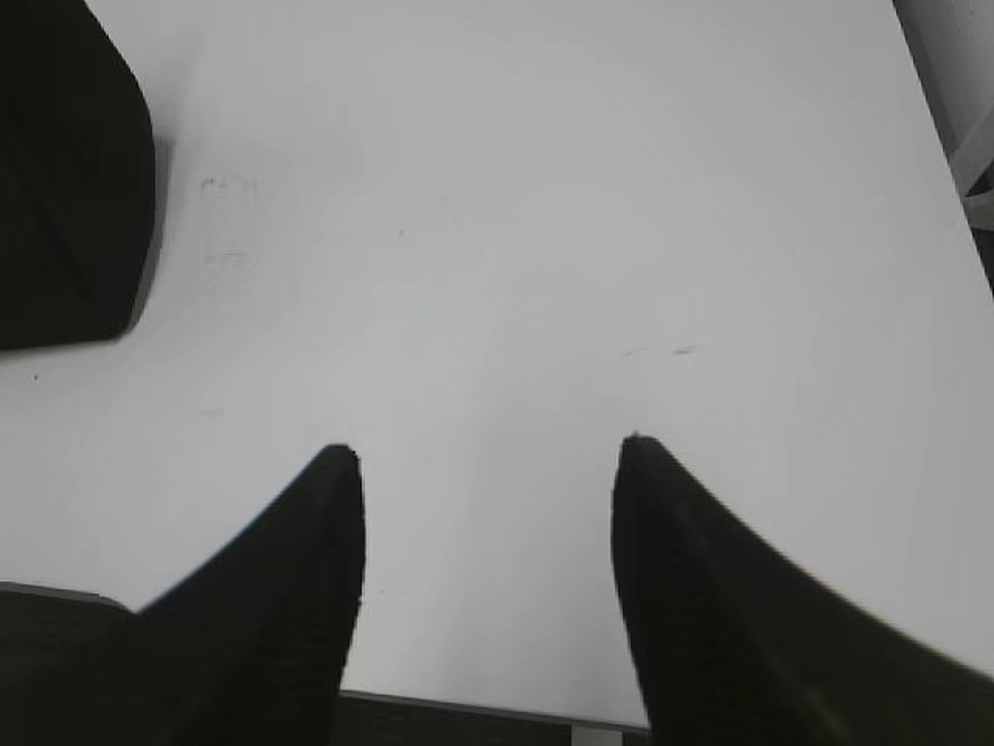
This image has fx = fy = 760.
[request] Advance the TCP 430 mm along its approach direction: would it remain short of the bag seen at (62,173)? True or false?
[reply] false
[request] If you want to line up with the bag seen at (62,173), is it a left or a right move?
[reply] left
